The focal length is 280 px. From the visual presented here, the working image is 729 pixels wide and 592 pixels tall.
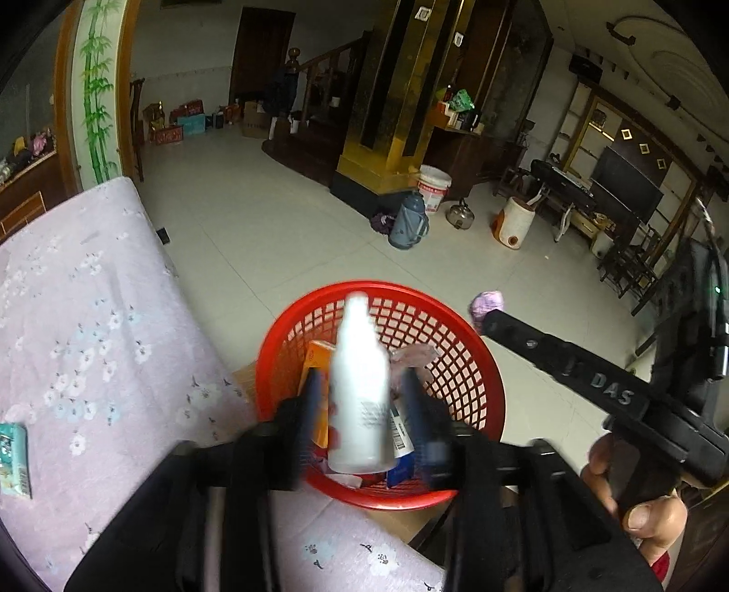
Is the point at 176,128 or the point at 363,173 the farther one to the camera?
the point at 176,128

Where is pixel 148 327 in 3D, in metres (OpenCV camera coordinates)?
(-0.203, 0.023, 0.207)

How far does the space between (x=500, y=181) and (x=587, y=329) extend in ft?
7.679

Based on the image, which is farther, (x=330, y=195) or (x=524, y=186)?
(x=524, y=186)

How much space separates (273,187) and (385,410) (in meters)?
2.278

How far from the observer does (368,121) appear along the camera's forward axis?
1.585m

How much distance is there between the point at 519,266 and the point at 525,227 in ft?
1.334

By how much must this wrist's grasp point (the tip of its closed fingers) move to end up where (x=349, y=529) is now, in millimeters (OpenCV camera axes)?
(-9, 115, 11)

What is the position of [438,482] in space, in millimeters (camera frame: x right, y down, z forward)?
(21, 50, 65)

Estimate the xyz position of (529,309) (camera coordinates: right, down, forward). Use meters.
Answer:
(1.141, 0.045, 1.693)

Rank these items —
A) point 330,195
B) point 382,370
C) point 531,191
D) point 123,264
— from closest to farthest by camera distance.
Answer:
point 382,370, point 123,264, point 330,195, point 531,191

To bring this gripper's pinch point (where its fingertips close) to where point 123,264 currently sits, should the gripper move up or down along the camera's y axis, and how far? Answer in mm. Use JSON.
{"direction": "up", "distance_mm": 83}

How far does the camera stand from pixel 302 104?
2419 mm

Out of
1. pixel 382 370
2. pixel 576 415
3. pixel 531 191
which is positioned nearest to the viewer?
pixel 382 370

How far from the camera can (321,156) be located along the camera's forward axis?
2.249 metres

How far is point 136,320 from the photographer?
0.681 feet

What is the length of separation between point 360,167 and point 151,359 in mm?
1918

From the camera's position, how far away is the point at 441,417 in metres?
0.083

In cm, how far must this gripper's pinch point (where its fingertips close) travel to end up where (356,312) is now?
3.1

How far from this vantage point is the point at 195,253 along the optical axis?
4.464 feet

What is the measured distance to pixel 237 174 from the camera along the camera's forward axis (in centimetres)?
213.4

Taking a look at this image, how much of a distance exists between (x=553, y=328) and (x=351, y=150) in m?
1.902

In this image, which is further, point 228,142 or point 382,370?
point 228,142

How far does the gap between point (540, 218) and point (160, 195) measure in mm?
4372

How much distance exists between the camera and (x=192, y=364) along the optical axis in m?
0.198

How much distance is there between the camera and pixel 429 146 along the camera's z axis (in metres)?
2.094

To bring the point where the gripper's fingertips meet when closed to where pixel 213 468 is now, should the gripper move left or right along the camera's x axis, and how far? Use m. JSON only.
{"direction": "left", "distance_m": 0.044}
